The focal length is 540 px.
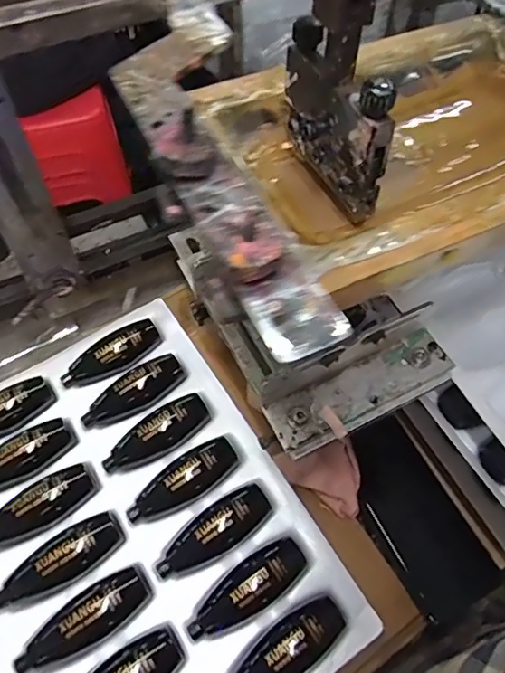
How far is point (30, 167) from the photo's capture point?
0.433 metres

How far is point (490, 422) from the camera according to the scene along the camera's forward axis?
388 millimetres

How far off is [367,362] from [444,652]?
0.975 feet

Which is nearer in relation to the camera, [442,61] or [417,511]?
[442,61]

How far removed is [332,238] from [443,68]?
160 mm

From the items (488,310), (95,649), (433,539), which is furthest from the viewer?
(433,539)

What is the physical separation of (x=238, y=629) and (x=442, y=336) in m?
0.293

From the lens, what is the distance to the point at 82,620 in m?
0.412

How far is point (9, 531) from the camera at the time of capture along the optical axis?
1.535 feet

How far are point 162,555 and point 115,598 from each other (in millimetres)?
46

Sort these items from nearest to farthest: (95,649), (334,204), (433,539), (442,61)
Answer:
(334,204) → (442,61) → (95,649) → (433,539)

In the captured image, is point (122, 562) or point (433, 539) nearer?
point (122, 562)

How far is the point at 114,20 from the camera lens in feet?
1.076

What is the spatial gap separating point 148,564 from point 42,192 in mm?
321

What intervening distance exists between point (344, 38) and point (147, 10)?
165mm

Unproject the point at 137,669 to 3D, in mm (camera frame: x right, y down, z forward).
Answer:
(-82, 237, 402)

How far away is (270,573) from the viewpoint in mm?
429

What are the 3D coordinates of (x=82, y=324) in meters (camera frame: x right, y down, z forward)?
(-0.191, -0.015, 0.613)

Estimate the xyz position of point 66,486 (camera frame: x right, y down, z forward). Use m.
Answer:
(-0.156, 0.125, 0.466)

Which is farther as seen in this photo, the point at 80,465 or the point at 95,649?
the point at 80,465

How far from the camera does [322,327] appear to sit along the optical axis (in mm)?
219

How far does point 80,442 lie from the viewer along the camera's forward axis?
0.509m

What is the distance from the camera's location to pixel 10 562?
0.456 meters
